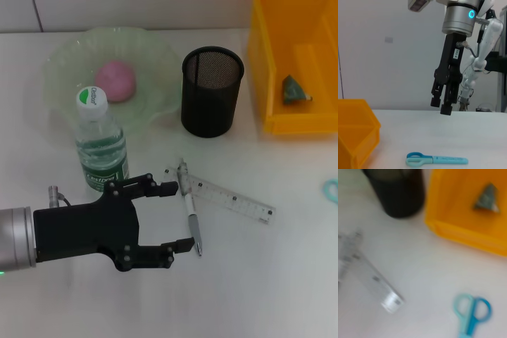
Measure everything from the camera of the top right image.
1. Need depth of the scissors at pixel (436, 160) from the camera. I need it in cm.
43.1
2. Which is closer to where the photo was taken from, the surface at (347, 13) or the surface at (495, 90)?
surface at (347, 13)
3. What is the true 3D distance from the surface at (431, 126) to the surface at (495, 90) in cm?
171.4
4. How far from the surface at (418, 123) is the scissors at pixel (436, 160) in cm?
21.9
